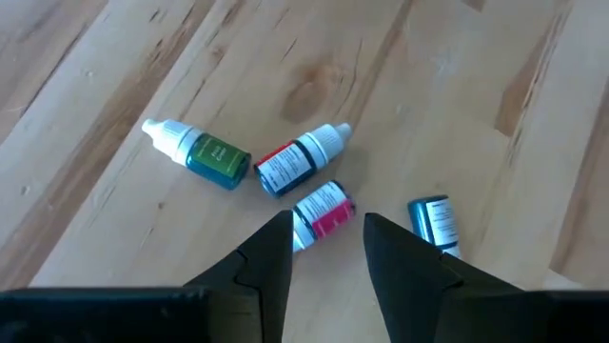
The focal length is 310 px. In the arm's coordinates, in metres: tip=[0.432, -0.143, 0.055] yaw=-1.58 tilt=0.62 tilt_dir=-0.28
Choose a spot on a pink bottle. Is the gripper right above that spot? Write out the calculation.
Pink bottle: at (320, 211)
Spot straight below the gripper: (319, 231)
Offset right in the picture ≈ 0.000 m
Offset up in the picture ≈ 0.009 m
Picture right, in the arm's axes = (cos(yaw), sin(yaw)) = (cos(-1.58), sin(-1.58)) = (-0.009, -1.000)
Picture up, in the arm's axes = (-sin(yaw), cos(yaw)) = (1.000, -0.009)
Move = offset right × picture right + offset up × picture up = 0.000 × (-0.009, -1.000) + 0.009 × (1.000, -0.009) = (0.009, 0.000) m
New position = tip + move = (0.432, -0.143) + (0.009, 0.000) = (0.441, -0.143) m
Distance to move = √(0.009² + 0.000²) = 0.009 m
Lined up (within 0.02 m)? 0.009 < 0.02, so yes
